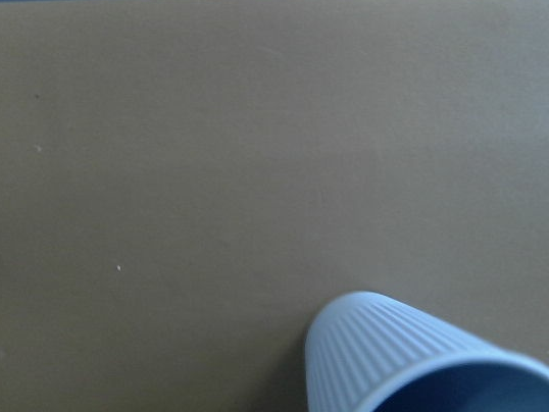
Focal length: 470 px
The camera depth at the surface at column 465, row 301 is 24.0 cm.
The distance between the lens and the surface at column 421, row 271 is 23.7 cm.
The depth of the surface at column 43, row 333 is 21.7 cm.
